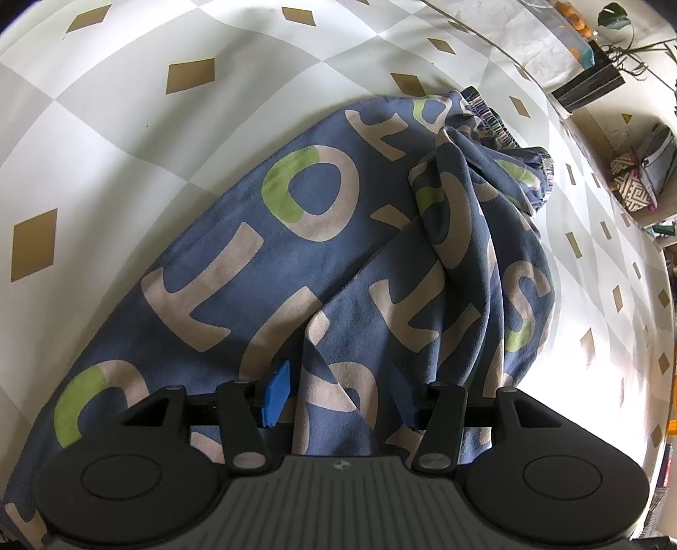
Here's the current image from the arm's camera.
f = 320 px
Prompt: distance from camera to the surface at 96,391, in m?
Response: 0.126

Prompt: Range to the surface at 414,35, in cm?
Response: 37.8

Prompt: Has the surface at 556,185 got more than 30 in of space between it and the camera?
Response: Nope.

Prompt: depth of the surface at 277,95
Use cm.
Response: 21.3

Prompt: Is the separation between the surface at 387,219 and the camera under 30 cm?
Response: Yep.

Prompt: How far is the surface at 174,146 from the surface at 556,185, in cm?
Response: 53.6

